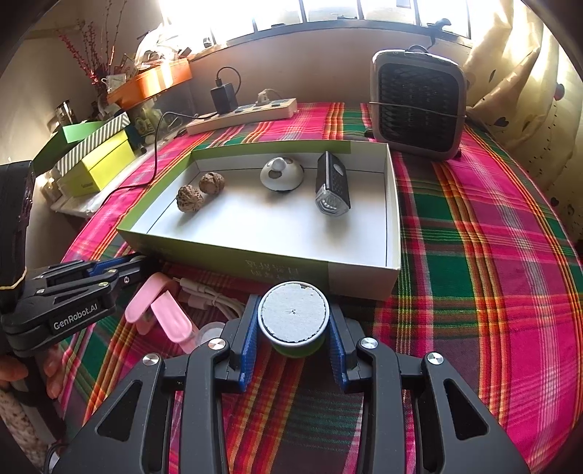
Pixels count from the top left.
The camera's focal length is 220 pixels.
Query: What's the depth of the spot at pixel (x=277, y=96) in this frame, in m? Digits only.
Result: 0.461
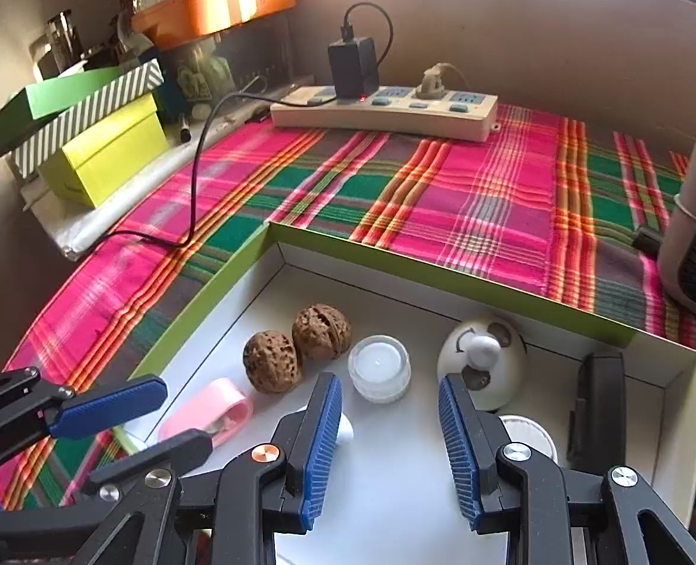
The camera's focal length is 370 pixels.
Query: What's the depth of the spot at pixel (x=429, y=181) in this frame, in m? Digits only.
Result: 0.270
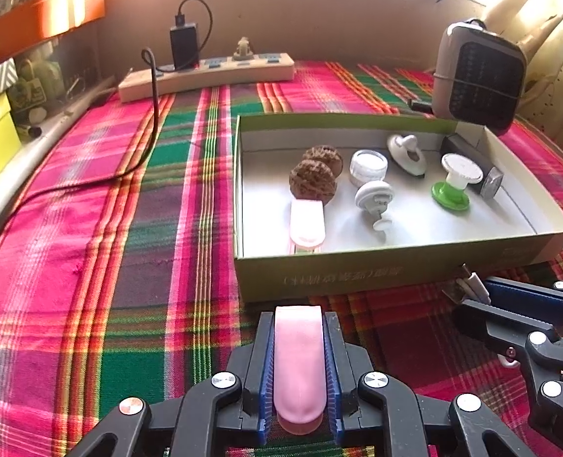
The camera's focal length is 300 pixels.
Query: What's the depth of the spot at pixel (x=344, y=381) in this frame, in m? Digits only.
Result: 0.075
